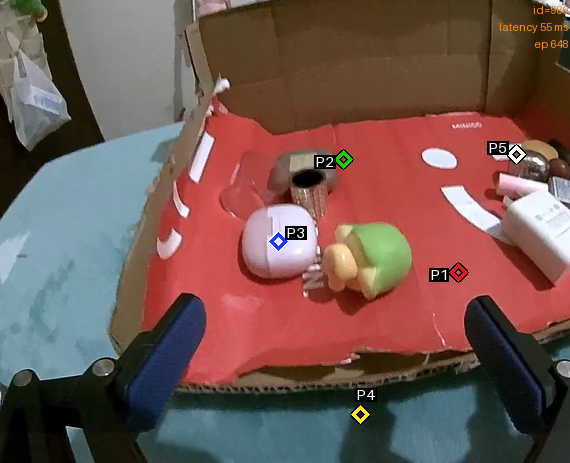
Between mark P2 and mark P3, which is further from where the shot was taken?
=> mark P2
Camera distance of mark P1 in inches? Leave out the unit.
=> 7.0
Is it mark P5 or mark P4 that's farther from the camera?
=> mark P5
